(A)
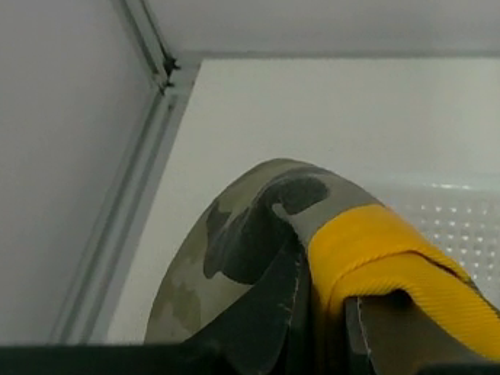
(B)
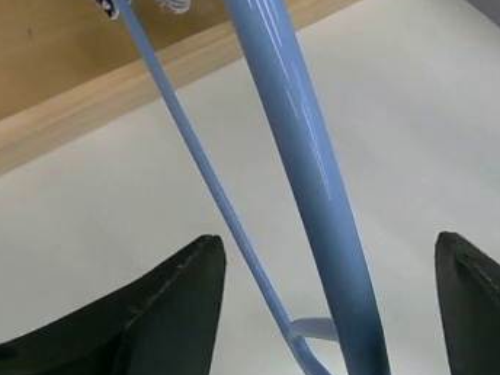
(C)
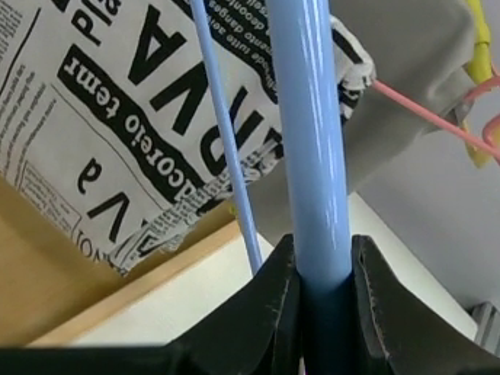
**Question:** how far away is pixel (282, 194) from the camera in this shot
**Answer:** 36.8 cm

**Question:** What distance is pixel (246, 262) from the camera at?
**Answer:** 64.5 cm

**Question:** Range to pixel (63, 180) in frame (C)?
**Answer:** 37.9 cm

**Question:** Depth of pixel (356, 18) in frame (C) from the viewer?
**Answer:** 31.5 cm

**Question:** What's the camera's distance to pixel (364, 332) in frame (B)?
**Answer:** 13.5 cm

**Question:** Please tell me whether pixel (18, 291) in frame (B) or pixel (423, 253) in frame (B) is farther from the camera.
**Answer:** Pixel (423, 253) in frame (B)

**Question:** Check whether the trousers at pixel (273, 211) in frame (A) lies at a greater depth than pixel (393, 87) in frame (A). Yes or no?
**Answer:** No

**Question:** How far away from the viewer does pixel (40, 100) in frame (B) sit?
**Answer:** 50.1 cm

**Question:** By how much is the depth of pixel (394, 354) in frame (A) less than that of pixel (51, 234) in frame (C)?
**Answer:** 46.9 cm

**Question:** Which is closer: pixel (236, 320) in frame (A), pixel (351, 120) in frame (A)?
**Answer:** Pixel (236, 320) in frame (A)

